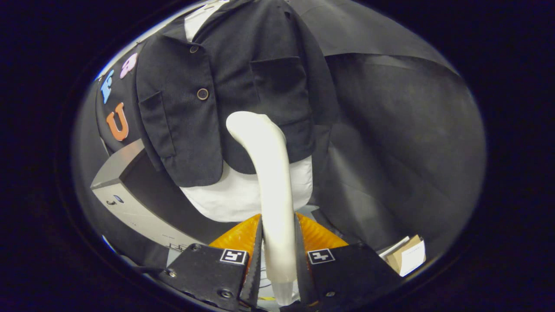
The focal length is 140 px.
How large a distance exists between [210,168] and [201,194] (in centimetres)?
9.4

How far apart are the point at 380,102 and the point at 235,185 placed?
1.660 feet

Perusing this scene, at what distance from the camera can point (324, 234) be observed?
0.09 metres

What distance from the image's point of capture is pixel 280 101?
0.21m

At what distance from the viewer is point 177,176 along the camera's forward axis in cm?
23.0

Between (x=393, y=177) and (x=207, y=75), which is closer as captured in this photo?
(x=207, y=75)

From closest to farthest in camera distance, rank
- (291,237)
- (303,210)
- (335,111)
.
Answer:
(291,237), (335,111), (303,210)

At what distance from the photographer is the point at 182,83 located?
0.15 m

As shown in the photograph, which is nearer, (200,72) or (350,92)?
(200,72)

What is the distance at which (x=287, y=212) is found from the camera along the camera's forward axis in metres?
0.12

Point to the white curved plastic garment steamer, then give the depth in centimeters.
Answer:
(270, 173), 12.9 centimeters

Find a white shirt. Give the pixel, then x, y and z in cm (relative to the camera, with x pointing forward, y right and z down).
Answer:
[233, 195], at (28.0, -10.2, 9.0)

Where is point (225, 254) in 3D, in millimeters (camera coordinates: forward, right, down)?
(59, -34, 66)

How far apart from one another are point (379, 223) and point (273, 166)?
33.30 inches

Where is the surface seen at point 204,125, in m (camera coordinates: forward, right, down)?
(0.200, -0.128, -0.063)

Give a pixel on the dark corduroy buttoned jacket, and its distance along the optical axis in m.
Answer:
(225, 86), 0.181 m

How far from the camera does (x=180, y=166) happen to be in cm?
22.1

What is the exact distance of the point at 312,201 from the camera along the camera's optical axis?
1176 millimetres

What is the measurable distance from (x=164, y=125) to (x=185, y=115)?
53 millimetres

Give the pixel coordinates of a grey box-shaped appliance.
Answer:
[125,195]

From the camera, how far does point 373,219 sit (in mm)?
614
